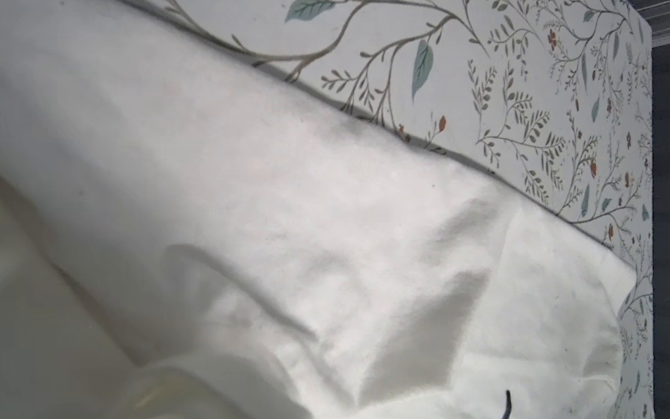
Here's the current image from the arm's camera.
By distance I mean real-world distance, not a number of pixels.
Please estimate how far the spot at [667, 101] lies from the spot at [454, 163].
53.8 centimetres
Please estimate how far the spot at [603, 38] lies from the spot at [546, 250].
23.5 centimetres
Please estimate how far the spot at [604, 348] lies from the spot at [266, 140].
38.7 centimetres
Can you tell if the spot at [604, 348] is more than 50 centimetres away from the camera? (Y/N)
N
